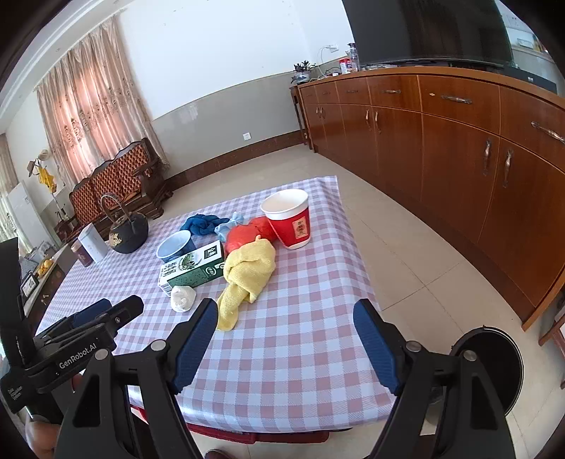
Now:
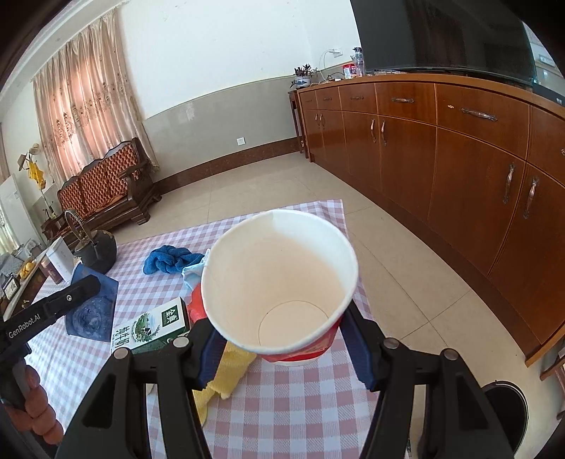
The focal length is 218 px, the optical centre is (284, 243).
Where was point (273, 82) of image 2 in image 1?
[273, 79]
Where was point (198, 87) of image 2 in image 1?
[203, 87]
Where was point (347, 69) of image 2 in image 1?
[343, 64]
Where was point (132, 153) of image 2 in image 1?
[143, 152]
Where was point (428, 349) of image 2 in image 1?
[425, 309]
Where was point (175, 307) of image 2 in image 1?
[215, 246]
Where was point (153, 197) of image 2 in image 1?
[165, 194]
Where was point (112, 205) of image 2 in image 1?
[126, 202]
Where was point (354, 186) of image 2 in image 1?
[355, 172]
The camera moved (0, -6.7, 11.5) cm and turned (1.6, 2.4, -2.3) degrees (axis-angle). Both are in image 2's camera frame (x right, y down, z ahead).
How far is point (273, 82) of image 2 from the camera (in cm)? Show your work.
In image 1: (273, 79)
Lens distortion: too large to triangulate
Estimated depth ~ 195.5 cm
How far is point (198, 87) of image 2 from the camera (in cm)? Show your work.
In image 1: (203, 87)
Lens distortion: too large to triangulate
Estimated depth ~ 180.0 cm
